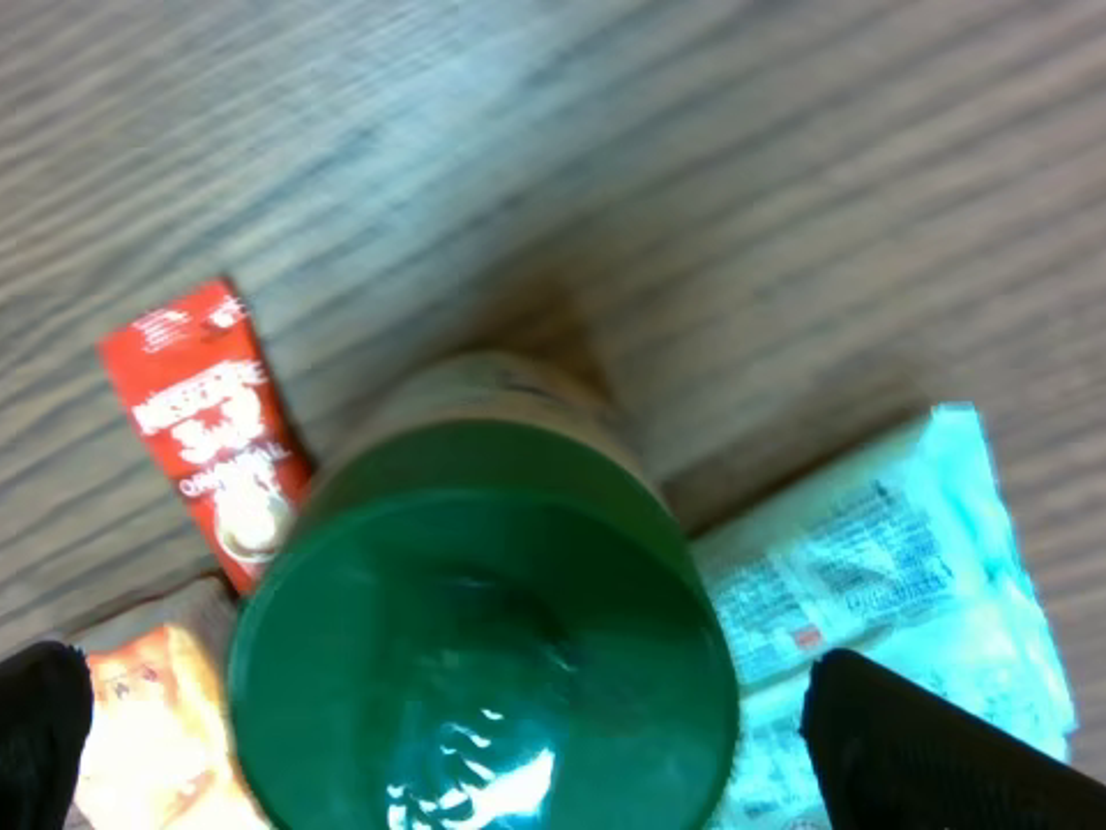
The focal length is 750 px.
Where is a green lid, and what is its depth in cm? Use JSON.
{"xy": [482, 676], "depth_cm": 8.7}
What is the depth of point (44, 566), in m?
0.19
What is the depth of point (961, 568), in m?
0.14
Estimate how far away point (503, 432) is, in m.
0.10
